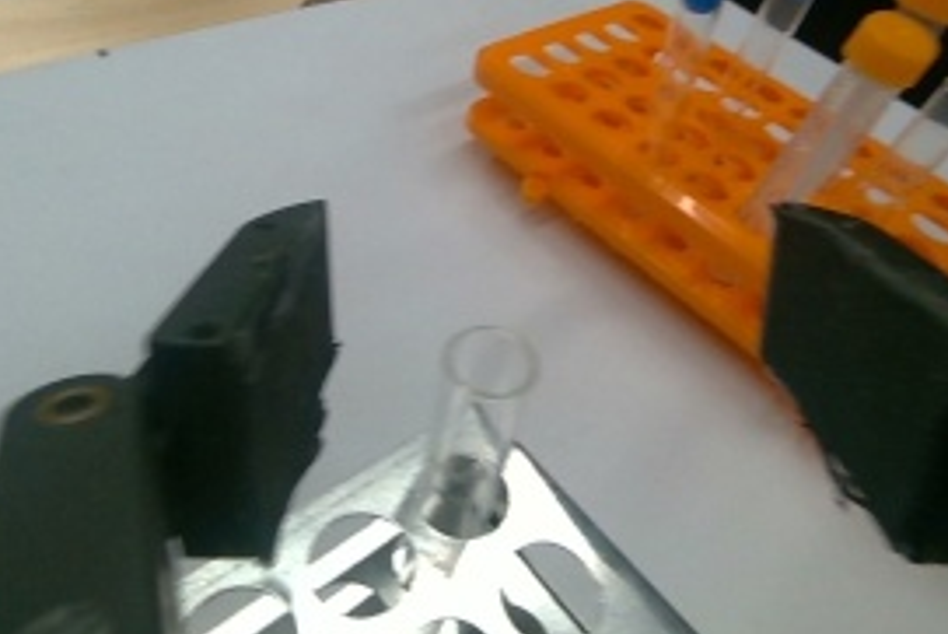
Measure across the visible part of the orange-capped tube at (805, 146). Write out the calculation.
True size ≈ 8.2 cm
Edge pixels: (742, 219), (915, 21)
Size in the image = sqrt((915 - 742)^2 + (219 - 21)^2) = 263 px
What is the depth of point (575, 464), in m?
0.241
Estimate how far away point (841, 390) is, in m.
0.085
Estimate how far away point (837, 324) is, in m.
0.086
